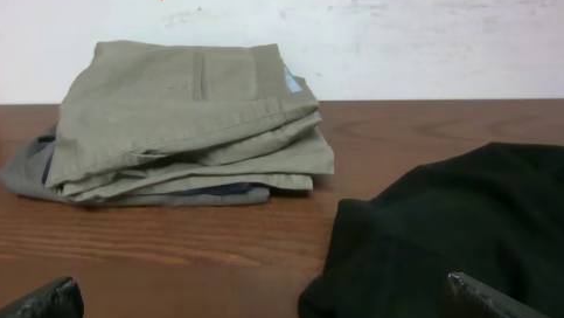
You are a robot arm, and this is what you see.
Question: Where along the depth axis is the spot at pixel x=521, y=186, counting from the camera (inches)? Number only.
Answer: 12.6

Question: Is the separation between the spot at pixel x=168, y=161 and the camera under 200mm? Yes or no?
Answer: no

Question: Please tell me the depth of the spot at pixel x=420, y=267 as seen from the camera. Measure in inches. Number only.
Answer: 9.5

